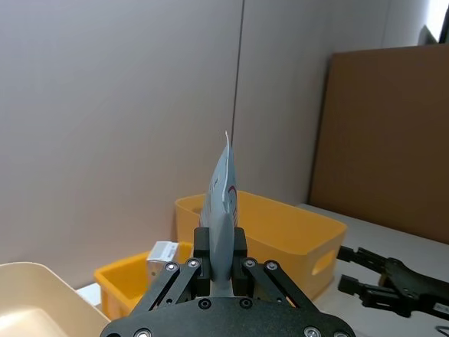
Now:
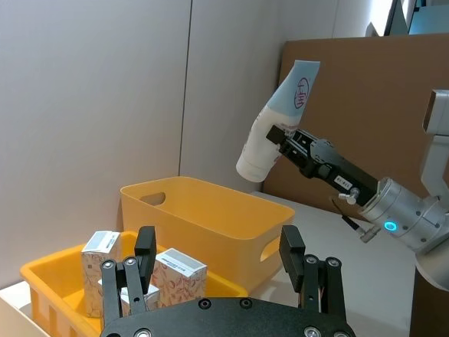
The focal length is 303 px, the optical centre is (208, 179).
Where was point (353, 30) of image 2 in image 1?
[405, 37]
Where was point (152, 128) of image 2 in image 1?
[204, 143]
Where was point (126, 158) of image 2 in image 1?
[181, 173]
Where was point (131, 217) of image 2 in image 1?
[184, 228]
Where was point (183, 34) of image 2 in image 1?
[234, 54]
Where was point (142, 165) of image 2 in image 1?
[194, 178]
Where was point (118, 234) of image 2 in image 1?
[177, 245]
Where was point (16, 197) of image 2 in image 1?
[88, 208]
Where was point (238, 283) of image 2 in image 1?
hidden
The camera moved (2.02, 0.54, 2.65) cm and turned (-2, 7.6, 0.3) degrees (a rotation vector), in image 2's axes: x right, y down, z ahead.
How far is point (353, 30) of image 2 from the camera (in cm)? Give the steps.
Match in image 1: (405, 37)
Lens distortion: small
With the camera's turn undone = (405, 37) rotated by (2, -7.6, -0.3) degrees = (354, 34)
Parallax in y = 34 - 30 = 4 px, too small to triangulate
Estimated depth: about 154.2 cm
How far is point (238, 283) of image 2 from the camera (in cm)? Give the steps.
Match in image 1: hidden, so can't triangulate
Estimated depth: about 44.9 cm
